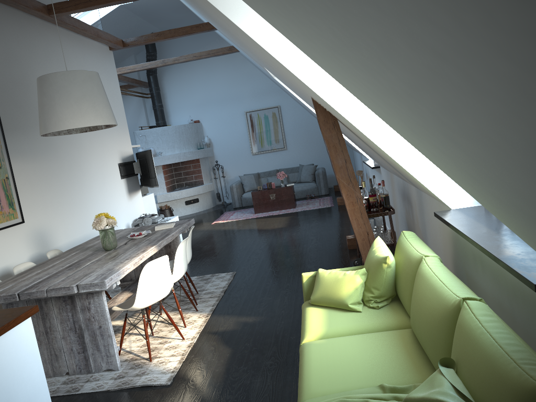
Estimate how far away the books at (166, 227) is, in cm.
531.5
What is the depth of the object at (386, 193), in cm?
448.6
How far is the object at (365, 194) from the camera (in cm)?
465.8
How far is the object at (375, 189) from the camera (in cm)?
487.8
